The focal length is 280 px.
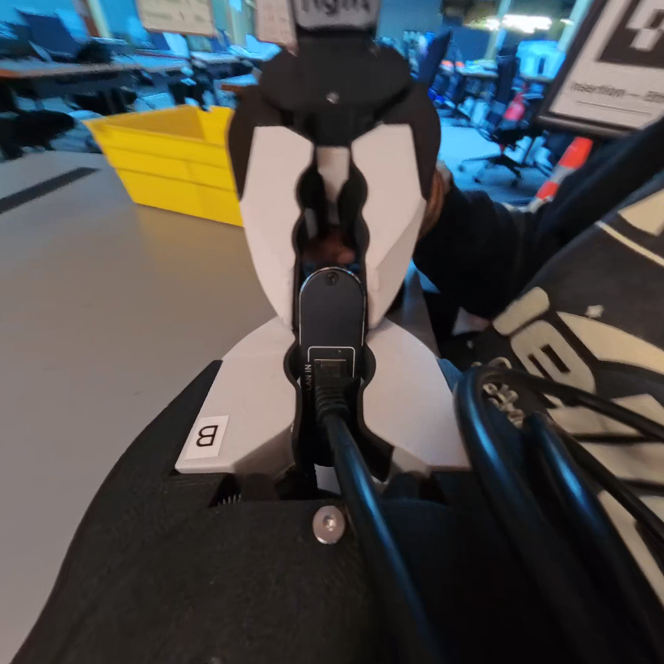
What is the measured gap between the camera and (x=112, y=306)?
0.874 ft

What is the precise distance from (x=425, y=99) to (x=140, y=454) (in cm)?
17.5

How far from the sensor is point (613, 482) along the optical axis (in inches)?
4.08

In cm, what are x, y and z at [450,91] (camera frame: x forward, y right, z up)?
(462.0, 194.6, 394.4)

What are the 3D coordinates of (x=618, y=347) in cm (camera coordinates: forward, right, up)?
(15.2, 15.5, -0.8)

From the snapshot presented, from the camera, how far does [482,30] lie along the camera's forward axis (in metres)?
4.319

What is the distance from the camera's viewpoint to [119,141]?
360 millimetres

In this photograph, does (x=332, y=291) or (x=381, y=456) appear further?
(x=332, y=291)

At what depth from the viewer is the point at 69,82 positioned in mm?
1748

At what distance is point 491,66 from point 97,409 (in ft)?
20.824

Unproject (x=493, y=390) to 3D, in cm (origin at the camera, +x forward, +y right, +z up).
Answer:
(20.4, 11.8, -4.2)

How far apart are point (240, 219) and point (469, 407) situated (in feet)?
1.299

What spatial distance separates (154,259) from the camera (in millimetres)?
327

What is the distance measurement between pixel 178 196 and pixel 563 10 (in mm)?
6396

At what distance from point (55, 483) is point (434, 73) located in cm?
232.0

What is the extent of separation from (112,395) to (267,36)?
143.2 cm

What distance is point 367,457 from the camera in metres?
0.074

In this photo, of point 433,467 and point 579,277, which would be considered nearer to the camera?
point 433,467

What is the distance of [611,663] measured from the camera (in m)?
0.037

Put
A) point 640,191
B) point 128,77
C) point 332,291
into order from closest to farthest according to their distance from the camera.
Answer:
point 332,291 → point 640,191 → point 128,77

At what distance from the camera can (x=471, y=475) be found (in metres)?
0.061

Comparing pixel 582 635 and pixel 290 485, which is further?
pixel 290 485

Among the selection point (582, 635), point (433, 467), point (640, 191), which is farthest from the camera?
point (640, 191)
